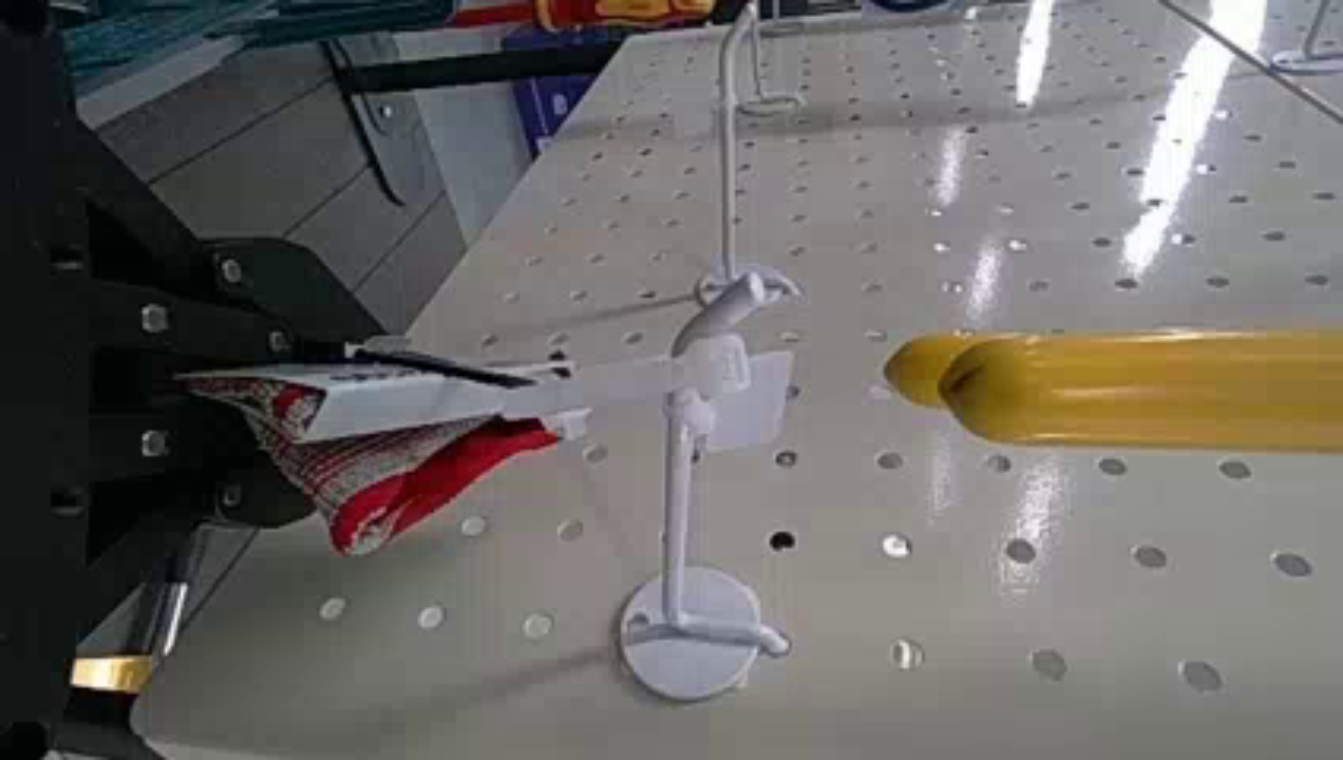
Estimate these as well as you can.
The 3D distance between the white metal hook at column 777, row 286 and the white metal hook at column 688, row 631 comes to 0.141 m.
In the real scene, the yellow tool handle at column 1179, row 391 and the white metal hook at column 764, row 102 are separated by 0.393 m, point to point.
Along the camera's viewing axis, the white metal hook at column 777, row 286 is 0.257 m out.
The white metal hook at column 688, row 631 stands 0.098 m high.
